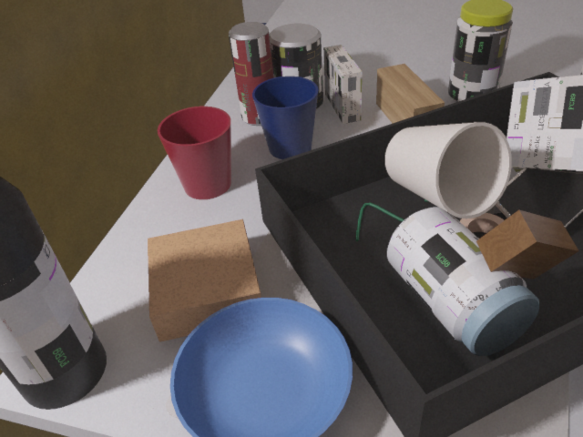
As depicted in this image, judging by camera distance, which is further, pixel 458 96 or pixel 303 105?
pixel 458 96

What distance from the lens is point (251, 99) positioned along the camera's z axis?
73.6cm

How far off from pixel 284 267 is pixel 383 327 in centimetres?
12.4

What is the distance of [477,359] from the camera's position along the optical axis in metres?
0.454

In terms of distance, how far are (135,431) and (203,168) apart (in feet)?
0.960

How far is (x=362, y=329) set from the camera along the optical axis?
41.7cm

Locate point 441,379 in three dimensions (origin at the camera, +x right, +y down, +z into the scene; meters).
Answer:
(0.124, 0.134, 0.442)

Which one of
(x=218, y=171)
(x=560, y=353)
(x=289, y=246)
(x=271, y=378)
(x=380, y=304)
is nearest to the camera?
(x=560, y=353)

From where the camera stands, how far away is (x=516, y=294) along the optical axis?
0.413 meters

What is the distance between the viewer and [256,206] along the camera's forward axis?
63.4cm

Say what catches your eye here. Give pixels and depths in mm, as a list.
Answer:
- can (250, 64): 701 mm
- jar (479, 47): 703 mm
- cup (199, 159): 600 mm

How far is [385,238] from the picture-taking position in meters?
0.571

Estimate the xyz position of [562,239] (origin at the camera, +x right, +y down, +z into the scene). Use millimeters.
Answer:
(216, 17, 425)

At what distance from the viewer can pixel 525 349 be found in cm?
37.6

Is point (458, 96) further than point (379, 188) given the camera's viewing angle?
Yes

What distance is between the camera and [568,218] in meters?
0.543

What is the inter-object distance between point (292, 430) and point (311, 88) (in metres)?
0.425

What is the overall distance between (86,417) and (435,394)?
0.287 metres
